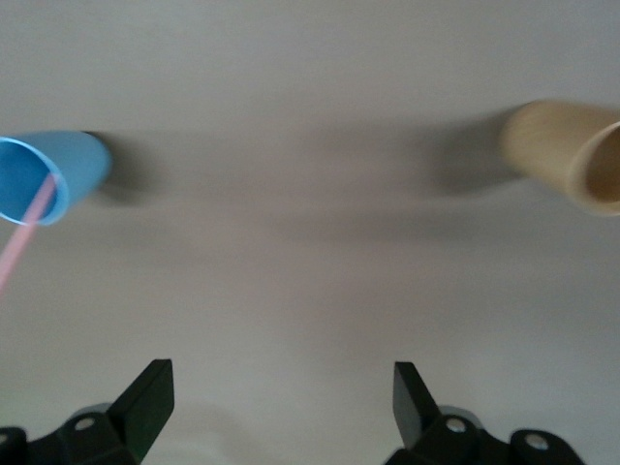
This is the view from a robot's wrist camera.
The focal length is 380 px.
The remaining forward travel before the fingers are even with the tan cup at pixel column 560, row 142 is 0.160 meters.
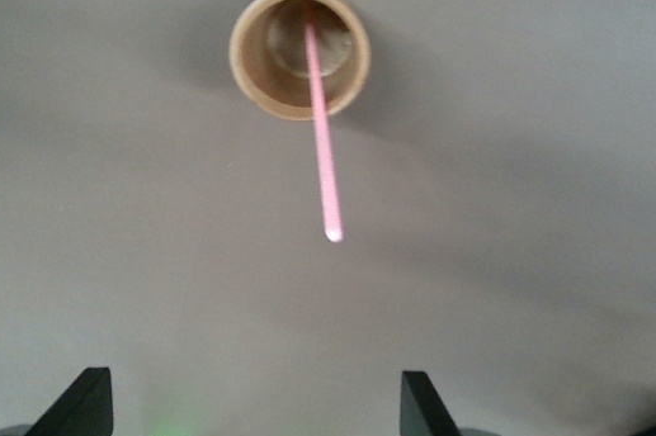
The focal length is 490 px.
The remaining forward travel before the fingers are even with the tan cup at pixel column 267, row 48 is 0.241 meters.
